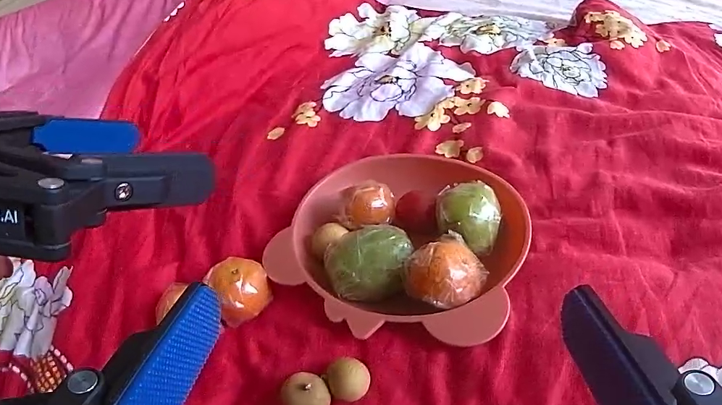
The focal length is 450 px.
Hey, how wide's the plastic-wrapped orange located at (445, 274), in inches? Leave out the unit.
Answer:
1.6
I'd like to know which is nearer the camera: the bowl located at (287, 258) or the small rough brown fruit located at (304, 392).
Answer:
small rough brown fruit
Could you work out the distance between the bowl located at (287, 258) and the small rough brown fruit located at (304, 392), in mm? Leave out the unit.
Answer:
96
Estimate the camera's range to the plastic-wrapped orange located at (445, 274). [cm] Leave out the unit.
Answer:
22.8
